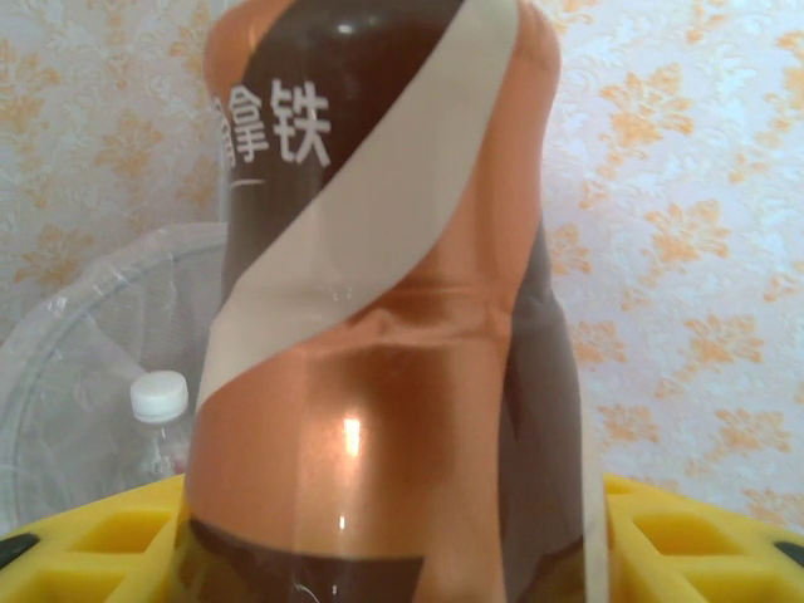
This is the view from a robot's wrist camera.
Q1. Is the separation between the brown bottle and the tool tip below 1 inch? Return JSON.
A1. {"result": false}

